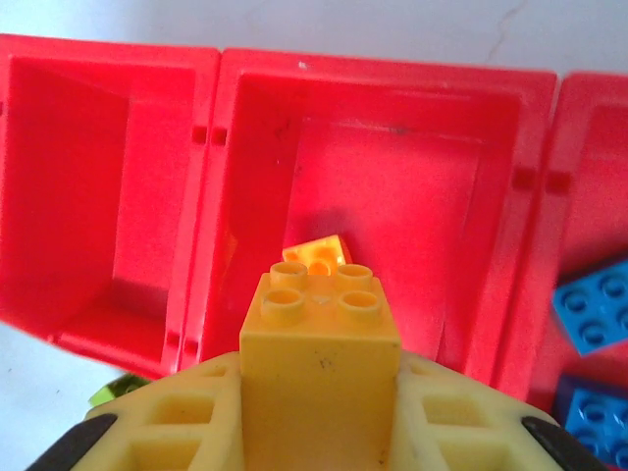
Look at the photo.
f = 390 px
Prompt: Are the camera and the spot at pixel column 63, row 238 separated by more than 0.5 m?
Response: No.

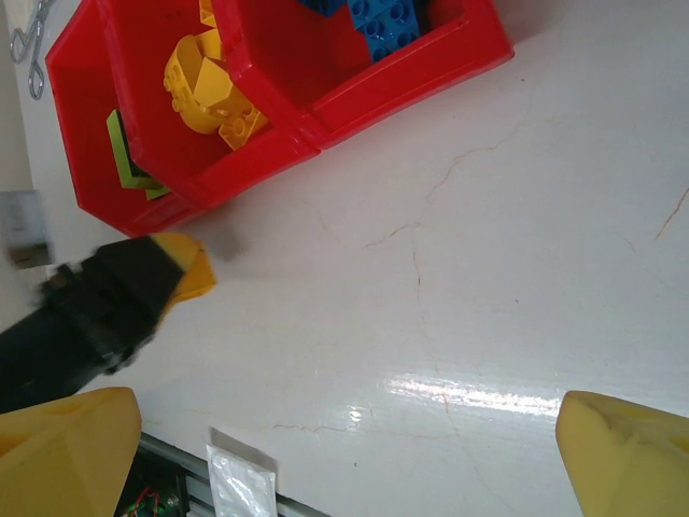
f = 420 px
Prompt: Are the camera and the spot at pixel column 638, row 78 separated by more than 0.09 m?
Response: Yes.

